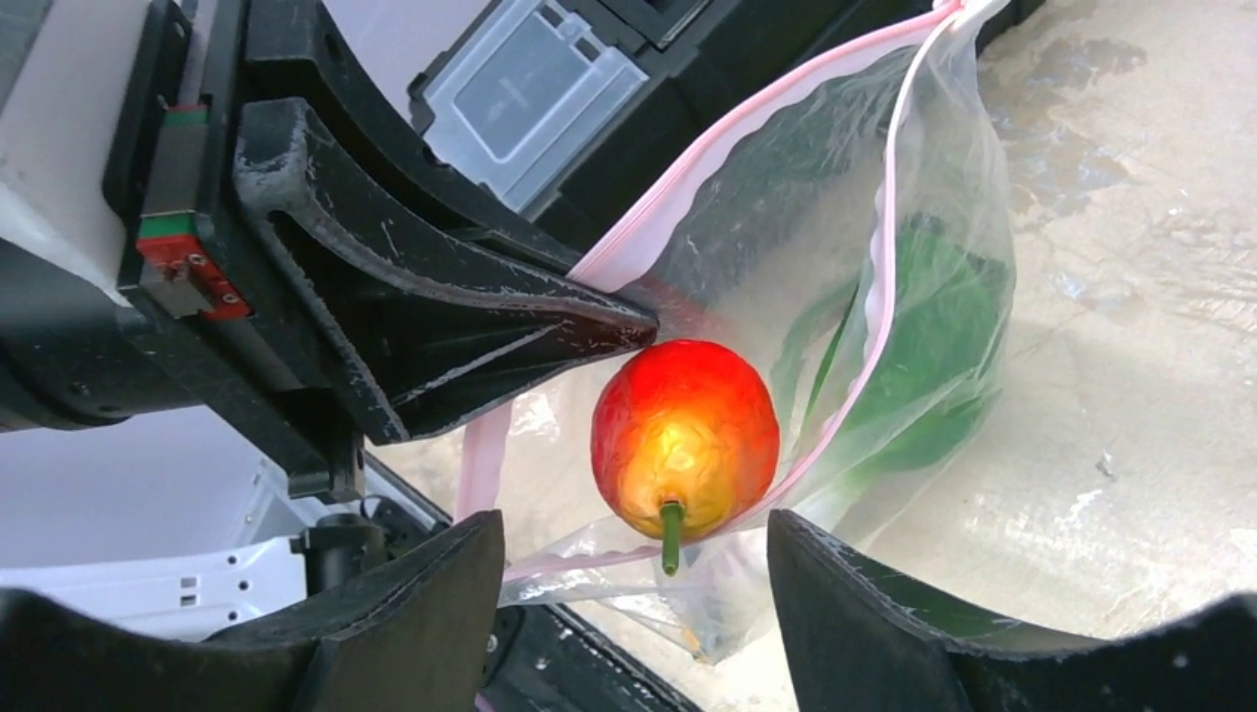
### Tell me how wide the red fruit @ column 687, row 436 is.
~5.5 centimetres

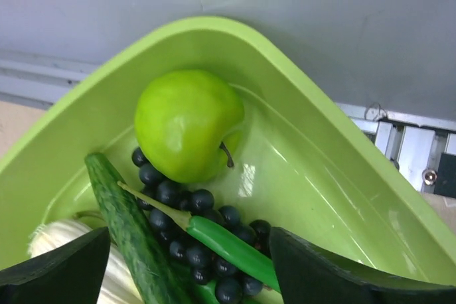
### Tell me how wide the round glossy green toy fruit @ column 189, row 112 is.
~7.7 centimetres

